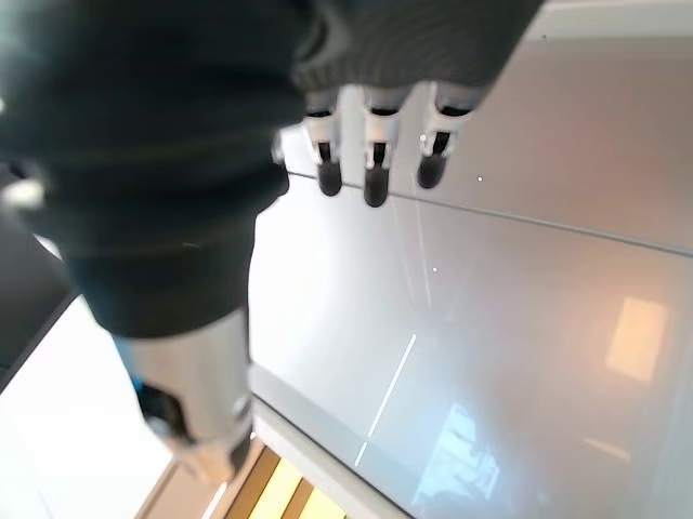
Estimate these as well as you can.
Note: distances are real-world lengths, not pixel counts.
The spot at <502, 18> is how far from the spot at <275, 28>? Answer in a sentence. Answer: Going straight from the spot at <275, 28> to the spot at <502, 18> covers 4.7cm.
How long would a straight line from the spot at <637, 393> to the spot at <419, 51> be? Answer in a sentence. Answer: In the real scene, the spot at <637, 393> and the spot at <419, 51> are separated by 21.5cm, point to point.
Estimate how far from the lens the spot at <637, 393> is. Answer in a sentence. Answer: From where the picture was taken, the spot at <637, 393> is about 18.2cm away.
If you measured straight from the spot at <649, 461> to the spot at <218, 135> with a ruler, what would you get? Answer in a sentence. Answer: The Euclidean distance from the spot at <649, 461> to the spot at <218, 135> measures 24.1cm.
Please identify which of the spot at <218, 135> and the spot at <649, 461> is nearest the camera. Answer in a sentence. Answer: Between the spot at <218, 135> and the spot at <649, 461>, the lens is nearest to the spot at <218, 135>.
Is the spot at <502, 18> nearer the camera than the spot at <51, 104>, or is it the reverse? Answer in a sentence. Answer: Between the spot at <502, 18> and the spot at <51, 104>, the one that comes first in depth is the spot at <51, 104>.
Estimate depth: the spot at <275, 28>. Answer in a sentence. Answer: The distance between the lens and the spot at <275, 28> is 4.7cm.
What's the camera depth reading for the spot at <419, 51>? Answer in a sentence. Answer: The spot at <419, 51> sits 6.6cm from the camera.
